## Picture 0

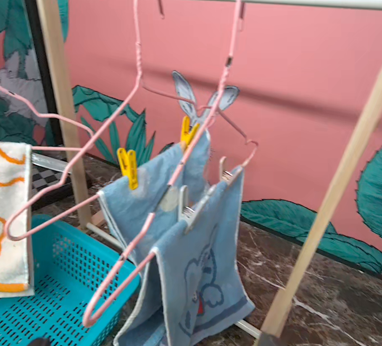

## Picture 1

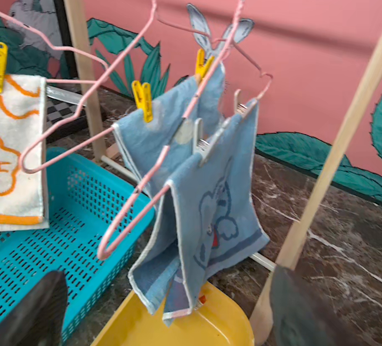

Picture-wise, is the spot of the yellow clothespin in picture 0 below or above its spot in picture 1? below
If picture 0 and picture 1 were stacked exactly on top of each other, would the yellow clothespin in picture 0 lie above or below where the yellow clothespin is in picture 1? below
